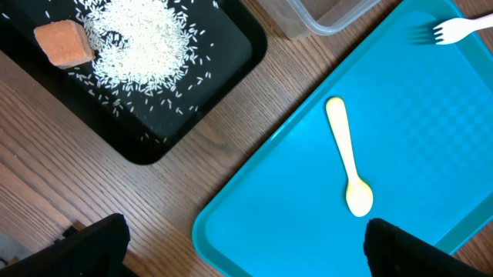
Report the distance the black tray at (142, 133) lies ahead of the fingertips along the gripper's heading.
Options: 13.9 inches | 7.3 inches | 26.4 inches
7.3 inches

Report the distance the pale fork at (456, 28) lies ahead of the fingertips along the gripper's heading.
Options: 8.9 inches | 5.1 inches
8.9 inches

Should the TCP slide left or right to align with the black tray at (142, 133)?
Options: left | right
left

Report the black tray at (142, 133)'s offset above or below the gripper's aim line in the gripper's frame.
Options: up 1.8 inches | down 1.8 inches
down 1.8 inches

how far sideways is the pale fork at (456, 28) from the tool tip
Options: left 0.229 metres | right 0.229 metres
right 0.229 metres

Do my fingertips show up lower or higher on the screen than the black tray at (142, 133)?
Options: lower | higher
lower

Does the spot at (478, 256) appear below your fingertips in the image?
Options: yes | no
yes

